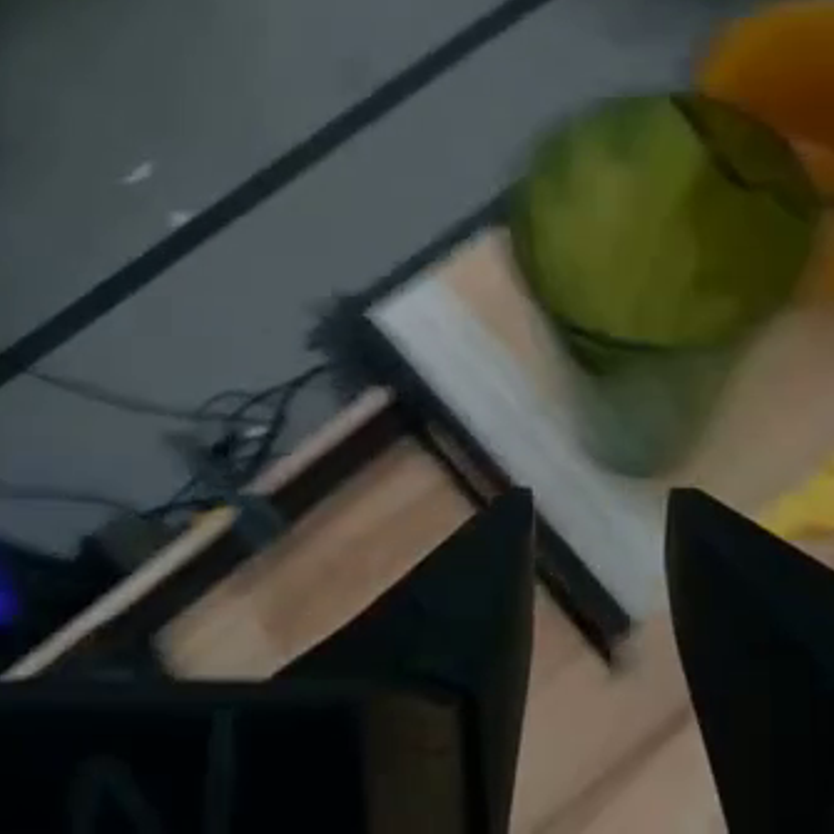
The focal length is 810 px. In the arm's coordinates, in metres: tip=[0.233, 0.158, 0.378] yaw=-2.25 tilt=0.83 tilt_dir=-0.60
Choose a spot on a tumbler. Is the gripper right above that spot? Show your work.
Tumbler: pixel (660, 262)
Where the gripper would land: (615, 742)
Gap right in the picture ≈ 0.022 m
Gap up in the picture ≈ 0.132 m
Picture right, in the arm's axes = (cos(yaw), sin(yaw)) = (cos(-2.25), sin(-2.25)) = (-0.628, -0.778)
Picture up, in the arm's axes = (-sin(yaw), cos(yaw)) = (0.778, -0.628)
Move = gap right * picture right + gap up * picture up = 0.022 * (-0.628, -0.778) + 0.132 * (0.778, -0.628) = (0.089, -0.100) m
New position = tip + move = (0.233, 0.158) + (0.089, -0.100) = (0.322, 0.058) m
Distance to move = sqrt(0.089^2 + (-0.100)^2) = 0.134 m
Lined up (within 0.02 m)? 0.134 >= 0.02, so no
